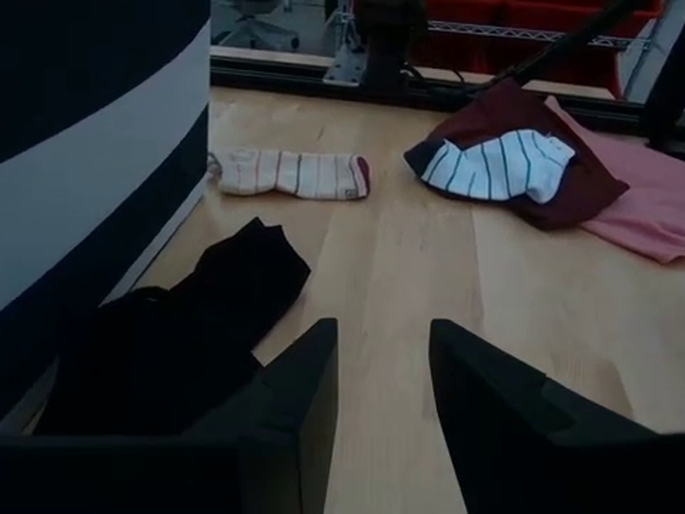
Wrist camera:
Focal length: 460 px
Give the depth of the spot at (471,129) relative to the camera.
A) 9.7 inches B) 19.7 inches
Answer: B) 19.7 inches
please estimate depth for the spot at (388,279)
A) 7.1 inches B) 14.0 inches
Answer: B) 14.0 inches
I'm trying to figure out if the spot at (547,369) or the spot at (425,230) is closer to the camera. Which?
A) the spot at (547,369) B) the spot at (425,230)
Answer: A) the spot at (547,369)
